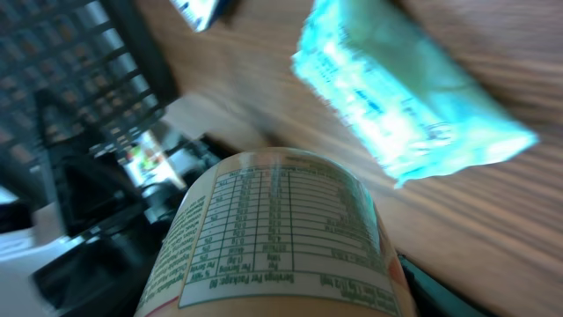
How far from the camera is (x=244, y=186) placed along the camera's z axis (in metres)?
0.077

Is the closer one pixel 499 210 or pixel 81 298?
pixel 499 210

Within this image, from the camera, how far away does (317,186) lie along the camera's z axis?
7.8 cm

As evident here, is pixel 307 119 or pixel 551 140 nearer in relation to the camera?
pixel 551 140

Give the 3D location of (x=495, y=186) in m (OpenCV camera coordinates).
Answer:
(0.130, 0.017, 0.169)

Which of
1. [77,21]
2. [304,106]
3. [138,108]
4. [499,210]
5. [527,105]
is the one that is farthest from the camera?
[138,108]

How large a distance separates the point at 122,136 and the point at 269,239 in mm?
469

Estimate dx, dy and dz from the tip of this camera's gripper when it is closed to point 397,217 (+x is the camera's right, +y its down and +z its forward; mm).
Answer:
(109, 21, 167)

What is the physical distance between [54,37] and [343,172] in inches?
16.89

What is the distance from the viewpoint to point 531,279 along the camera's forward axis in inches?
7.59

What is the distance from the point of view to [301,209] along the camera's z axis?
70 mm

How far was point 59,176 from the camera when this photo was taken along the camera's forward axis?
208 millimetres

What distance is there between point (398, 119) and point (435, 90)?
0.022 metres

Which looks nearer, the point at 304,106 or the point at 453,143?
the point at 453,143

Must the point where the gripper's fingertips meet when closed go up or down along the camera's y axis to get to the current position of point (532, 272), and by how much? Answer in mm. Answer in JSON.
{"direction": "down", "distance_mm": 42}

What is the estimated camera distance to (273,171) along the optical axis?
0.266 feet

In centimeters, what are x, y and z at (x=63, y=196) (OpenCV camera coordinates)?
(-16.2, 3.0, 21.2)

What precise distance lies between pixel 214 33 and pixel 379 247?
0.948ft

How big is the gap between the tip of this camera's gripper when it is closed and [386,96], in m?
0.101

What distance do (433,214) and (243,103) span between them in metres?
0.235

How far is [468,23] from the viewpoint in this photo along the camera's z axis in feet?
0.426

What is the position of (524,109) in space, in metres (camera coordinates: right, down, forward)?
(0.117, -0.023, 0.134)

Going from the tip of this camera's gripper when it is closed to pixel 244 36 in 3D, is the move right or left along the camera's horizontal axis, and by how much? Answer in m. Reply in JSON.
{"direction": "left", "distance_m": 0.031}

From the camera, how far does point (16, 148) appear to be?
0.358 meters

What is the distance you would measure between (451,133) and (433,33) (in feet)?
0.171

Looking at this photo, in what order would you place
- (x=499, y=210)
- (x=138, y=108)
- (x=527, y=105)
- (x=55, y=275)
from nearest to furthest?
(x=527, y=105), (x=499, y=210), (x=55, y=275), (x=138, y=108)

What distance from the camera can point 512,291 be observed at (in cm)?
21.3
